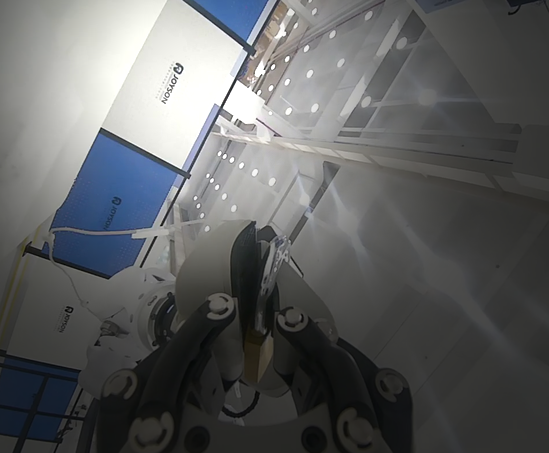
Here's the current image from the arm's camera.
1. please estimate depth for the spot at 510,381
4.24 meters.
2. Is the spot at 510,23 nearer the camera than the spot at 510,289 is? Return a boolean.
True
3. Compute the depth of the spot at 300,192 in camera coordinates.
9.45 meters.
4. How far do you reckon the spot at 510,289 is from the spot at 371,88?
6.11 meters.
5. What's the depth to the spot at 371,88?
8.04 meters.
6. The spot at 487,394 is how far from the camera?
4.41 meters.
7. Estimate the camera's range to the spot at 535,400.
3.85 meters.
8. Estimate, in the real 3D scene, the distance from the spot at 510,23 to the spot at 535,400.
5.08 meters.
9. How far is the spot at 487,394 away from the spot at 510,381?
0.44 meters.
